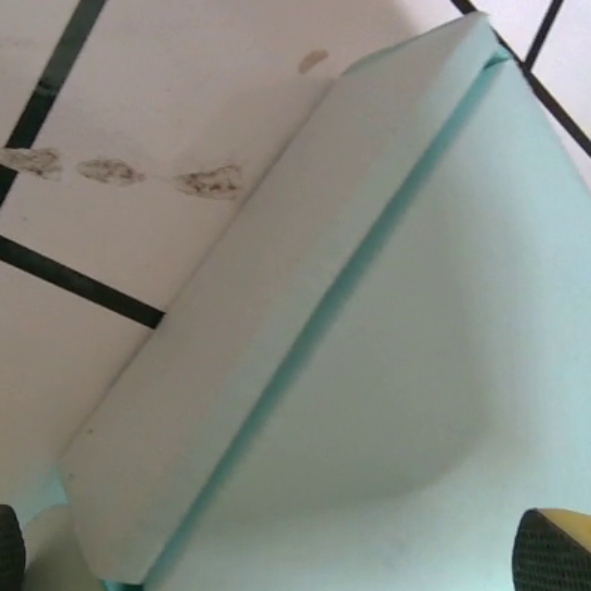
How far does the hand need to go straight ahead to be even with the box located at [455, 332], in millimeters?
22 mm ahead.
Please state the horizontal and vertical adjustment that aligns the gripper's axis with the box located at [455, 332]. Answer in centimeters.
Move the gripper 3.2 cm to the right and 2.5 cm up.
